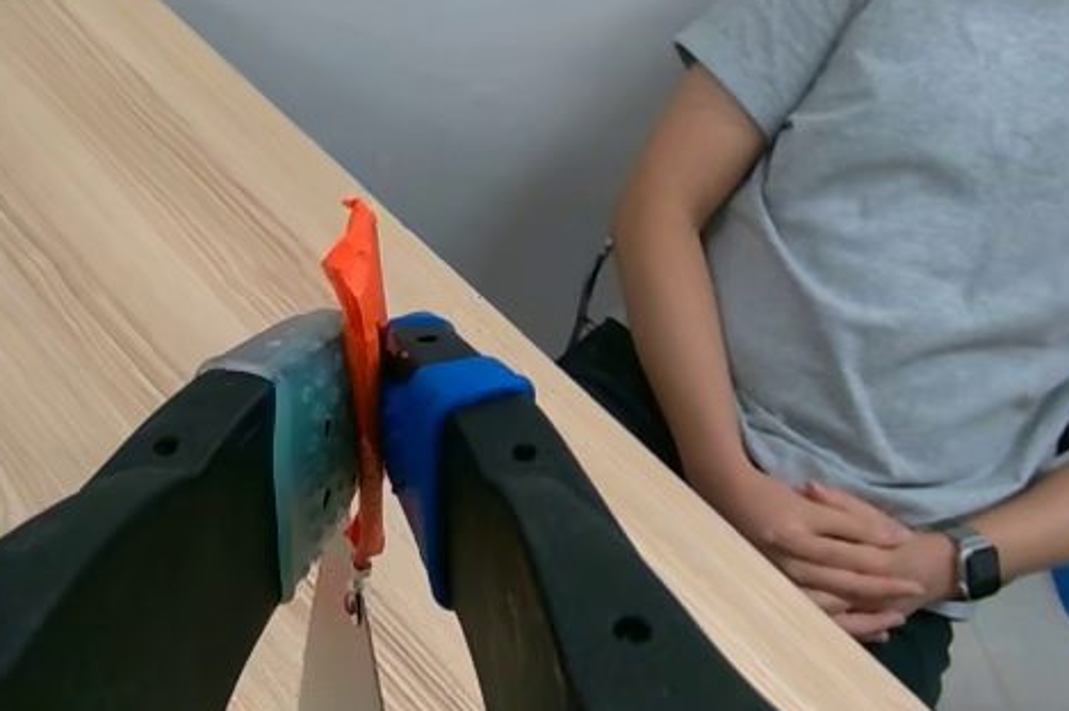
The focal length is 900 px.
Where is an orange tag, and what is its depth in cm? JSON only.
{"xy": [361, 320], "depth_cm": 11.9}
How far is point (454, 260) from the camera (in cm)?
115.4
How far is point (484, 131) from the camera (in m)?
1.005
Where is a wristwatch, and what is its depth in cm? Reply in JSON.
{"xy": [978, 561], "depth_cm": 70.7}
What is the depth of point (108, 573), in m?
0.072
